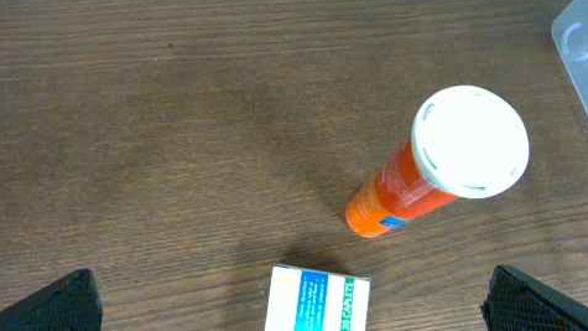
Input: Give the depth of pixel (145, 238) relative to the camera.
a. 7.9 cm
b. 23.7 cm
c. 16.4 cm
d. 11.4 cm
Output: b.
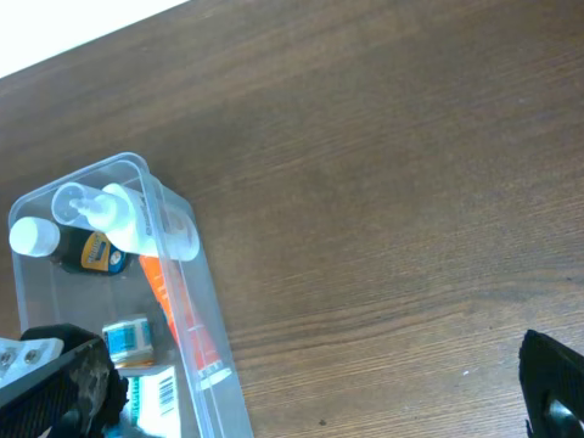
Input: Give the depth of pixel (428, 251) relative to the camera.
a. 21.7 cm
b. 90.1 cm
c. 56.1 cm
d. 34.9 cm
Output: d.
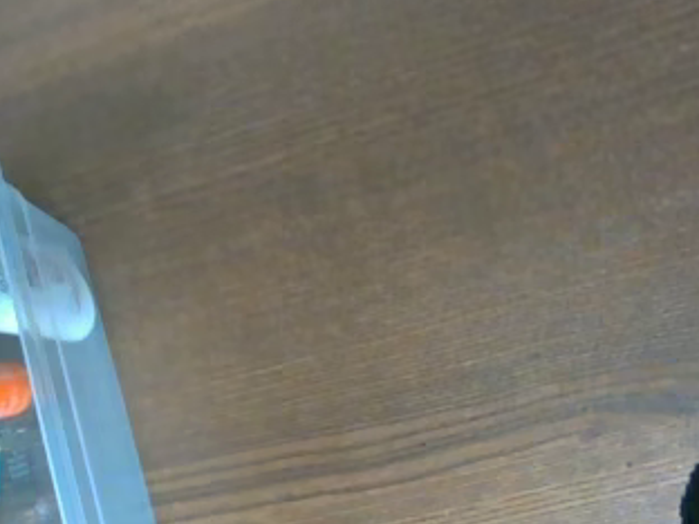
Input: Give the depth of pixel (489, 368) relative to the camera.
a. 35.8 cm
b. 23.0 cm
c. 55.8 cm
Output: a.
